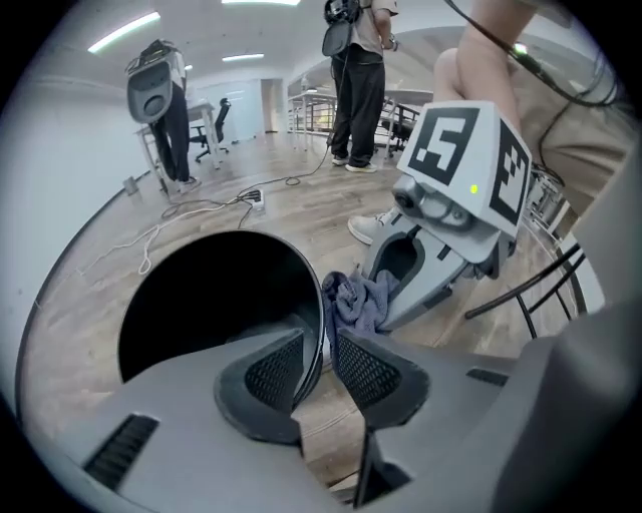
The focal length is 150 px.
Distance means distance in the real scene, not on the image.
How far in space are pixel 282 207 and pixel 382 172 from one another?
3.171ft

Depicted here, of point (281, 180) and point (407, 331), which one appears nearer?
point (407, 331)

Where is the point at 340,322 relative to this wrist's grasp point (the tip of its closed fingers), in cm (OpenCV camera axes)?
(0.9, 0.6, 1.9)

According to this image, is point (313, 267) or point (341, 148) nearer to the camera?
point (313, 267)

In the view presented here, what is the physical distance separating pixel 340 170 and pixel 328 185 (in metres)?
0.35

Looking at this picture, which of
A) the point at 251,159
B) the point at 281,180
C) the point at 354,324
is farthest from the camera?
the point at 251,159

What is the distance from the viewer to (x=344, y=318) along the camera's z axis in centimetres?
12.5

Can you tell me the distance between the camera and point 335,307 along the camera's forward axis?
0.453 feet

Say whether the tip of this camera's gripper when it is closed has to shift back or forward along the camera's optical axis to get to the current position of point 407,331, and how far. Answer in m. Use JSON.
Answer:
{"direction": "forward", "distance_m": 0.218}

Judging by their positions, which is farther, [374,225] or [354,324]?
[374,225]

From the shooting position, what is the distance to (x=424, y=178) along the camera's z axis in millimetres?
86

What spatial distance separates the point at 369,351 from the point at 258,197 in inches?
32.78

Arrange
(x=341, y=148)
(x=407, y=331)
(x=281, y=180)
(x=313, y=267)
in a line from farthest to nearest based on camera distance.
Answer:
(x=341, y=148), (x=281, y=180), (x=313, y=267), (x=407, y=331)

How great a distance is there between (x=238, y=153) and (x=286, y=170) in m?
1.57

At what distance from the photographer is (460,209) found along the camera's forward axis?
0.255 ft

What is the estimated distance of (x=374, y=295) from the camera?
0.12 meters

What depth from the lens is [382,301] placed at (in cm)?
12.1

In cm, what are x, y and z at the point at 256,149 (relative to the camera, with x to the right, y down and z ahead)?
(-105.4, -171.5, 202.9)

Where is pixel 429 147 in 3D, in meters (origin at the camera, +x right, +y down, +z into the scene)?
(0.074, -0.074, 0.077)

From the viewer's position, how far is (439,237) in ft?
0.32

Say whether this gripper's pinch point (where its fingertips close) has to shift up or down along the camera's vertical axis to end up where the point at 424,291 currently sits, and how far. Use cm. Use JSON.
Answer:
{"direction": "up", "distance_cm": 2.7}

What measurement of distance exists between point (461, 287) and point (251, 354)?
0.62 meters

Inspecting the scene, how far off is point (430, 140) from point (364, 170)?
126.8cm

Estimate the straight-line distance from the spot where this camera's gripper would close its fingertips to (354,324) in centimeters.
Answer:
2.6

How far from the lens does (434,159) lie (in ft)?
0.25

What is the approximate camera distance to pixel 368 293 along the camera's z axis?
13.1 centimetres

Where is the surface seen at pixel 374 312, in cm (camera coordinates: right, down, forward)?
(4.5, 4.8, 12.1)
